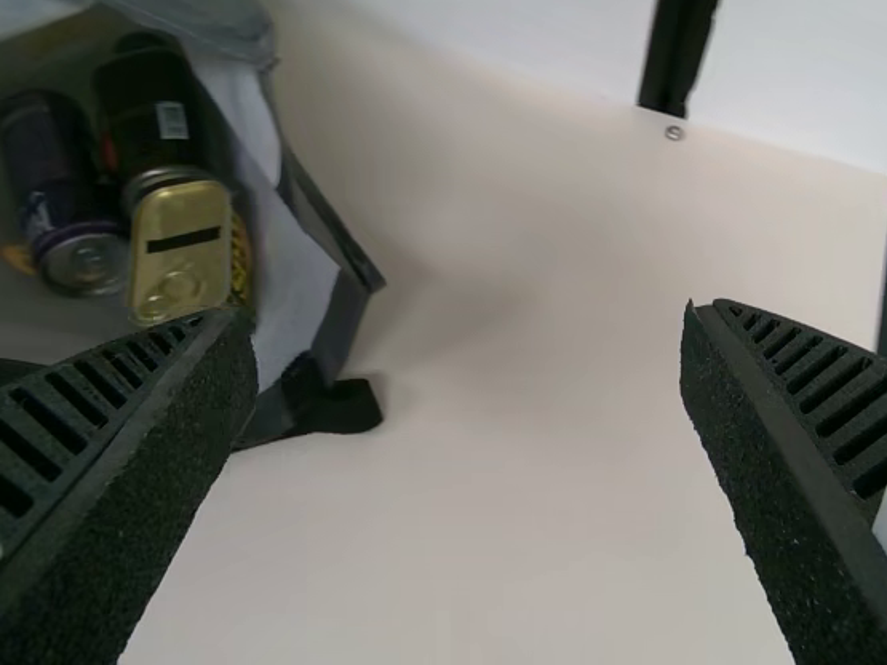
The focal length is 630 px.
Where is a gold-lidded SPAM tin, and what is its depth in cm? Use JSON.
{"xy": [182, 226], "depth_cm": 36.8}
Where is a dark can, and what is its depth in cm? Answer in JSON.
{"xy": [69, 218], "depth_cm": 36.4}
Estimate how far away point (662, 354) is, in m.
0.373
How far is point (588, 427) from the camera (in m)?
0.349
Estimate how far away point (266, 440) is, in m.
0.342
